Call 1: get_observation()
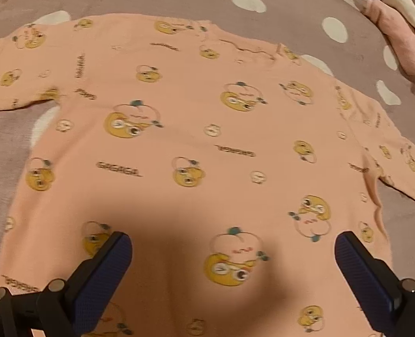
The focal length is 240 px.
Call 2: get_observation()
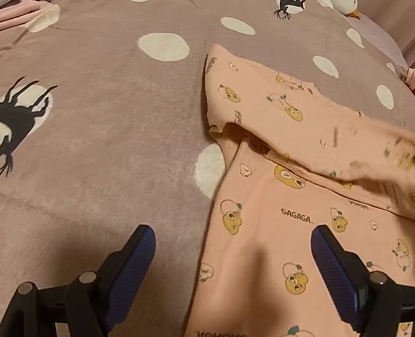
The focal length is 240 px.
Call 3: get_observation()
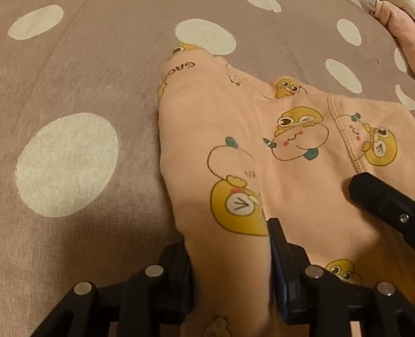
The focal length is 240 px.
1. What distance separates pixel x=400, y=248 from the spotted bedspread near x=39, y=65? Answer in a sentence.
The Euclidean distance from pixel x=400, y=248 to the spotted bedspread near x=39, y=65 measures 28.2 cm.
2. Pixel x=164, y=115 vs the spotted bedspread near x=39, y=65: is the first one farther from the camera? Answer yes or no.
no
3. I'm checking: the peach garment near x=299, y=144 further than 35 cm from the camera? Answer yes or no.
no
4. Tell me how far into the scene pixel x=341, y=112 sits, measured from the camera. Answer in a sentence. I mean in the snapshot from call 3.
The camera sees pixel x=341, y=112 at a depth of 13.8 cm.
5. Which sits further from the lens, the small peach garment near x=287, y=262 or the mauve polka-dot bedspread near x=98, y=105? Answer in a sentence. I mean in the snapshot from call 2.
When the mauve polka-dot bedspread near x=98, y=105 and the small peach garment near x=287, y=262 are compared by camera distance, the farther is the mauve polka-dot bedspread.
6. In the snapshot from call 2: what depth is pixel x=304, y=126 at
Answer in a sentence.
Pixel x=304, y=126 lies at roughly 26.5 cm from the camera.
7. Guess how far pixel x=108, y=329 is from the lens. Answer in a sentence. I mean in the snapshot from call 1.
Pixel x=108, y=329 sits 12.1 cm from the camera.
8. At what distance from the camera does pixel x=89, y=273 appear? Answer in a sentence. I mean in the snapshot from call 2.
The distance from the camera to pixel x=89, y=273 is 7.6 cm.
